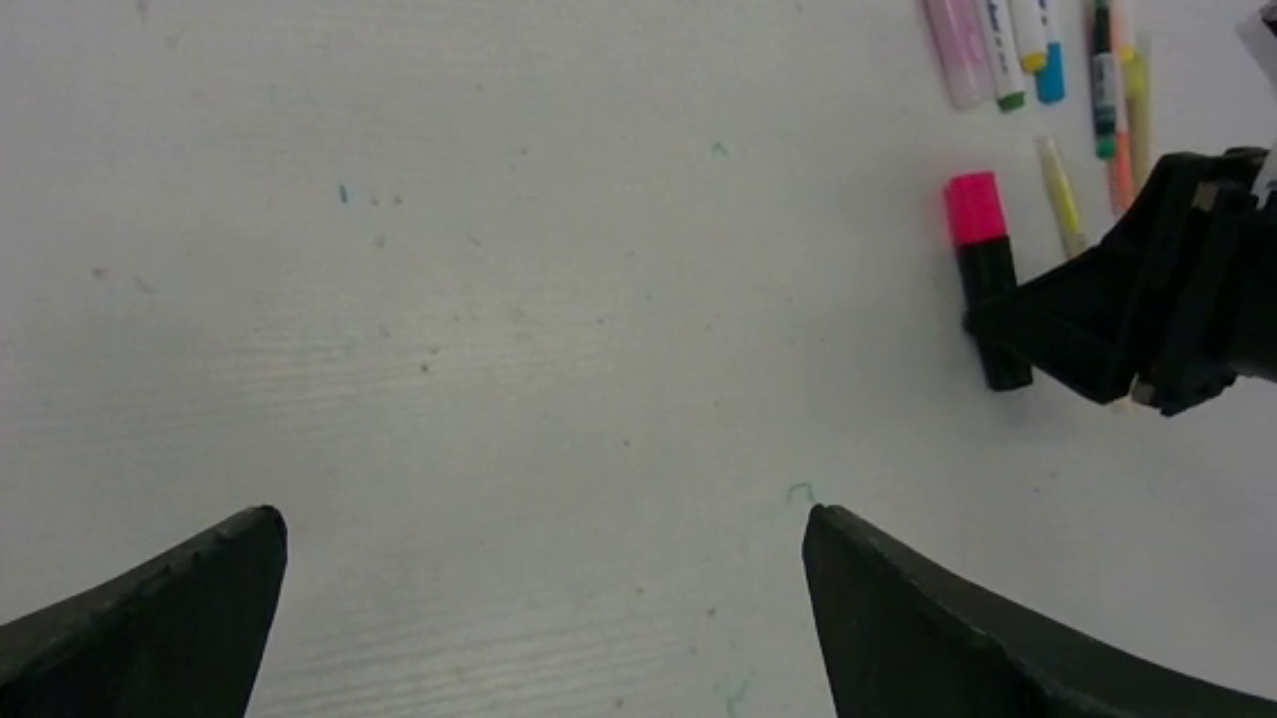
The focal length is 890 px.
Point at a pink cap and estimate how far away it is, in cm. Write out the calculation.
Pixel: (974, 202)
Edge pixels: (968, 175), (981, 240)
Size in the image = √((981 - 968)² + (240 - 175)²) = 66 px
True size ≈ 3.2 cm
Depth = focal length × true size / size in the image = 890 × 3.2 / 66 = 43.2 cm
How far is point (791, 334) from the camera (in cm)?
37.5
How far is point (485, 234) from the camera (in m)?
0.316
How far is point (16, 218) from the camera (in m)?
0.250
